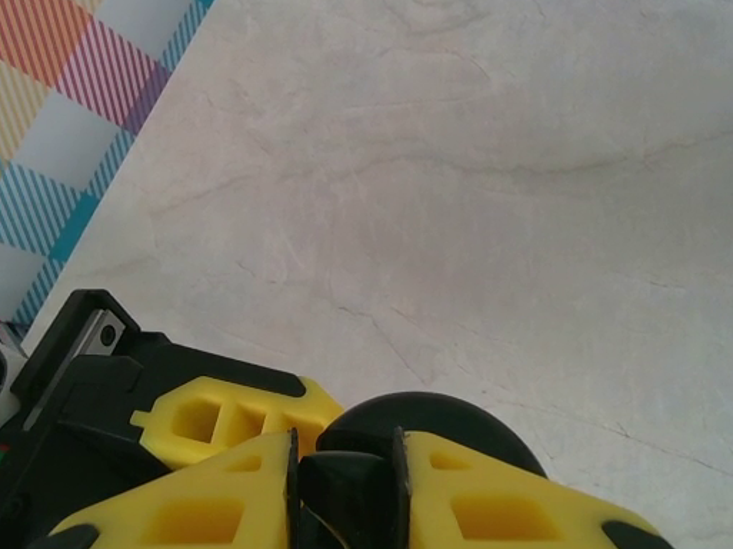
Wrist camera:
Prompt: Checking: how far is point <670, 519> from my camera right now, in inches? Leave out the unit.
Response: 10.8

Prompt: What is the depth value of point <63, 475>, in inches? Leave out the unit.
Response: 4.9

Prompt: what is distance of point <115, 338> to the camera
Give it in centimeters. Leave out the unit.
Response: 15.8

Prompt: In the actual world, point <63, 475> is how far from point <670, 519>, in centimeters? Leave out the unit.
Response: 26.9

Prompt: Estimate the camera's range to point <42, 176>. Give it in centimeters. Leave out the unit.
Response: 59.0

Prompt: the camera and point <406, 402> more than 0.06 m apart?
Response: Yes

